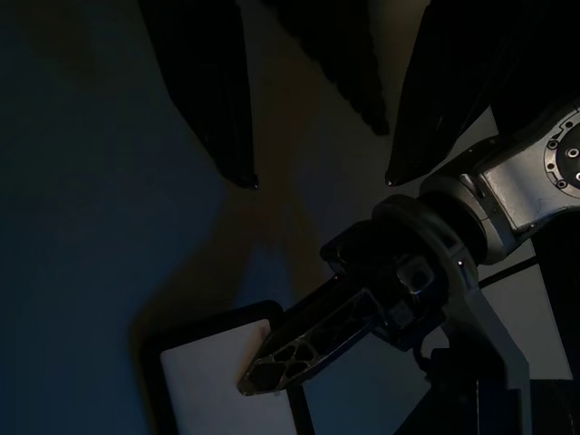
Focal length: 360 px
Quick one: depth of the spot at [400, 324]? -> 150 millimeters from the camera.
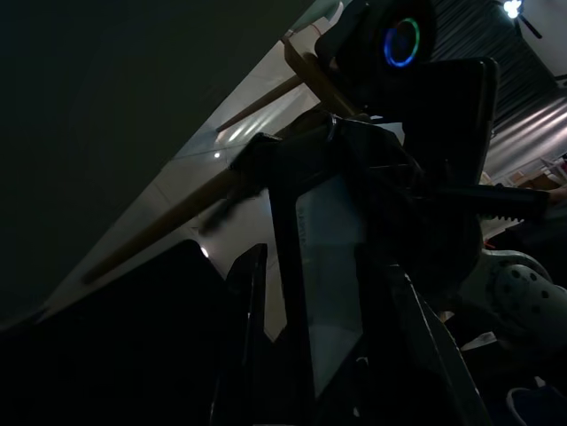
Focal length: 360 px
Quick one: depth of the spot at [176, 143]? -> 470 millimeters from the camera.
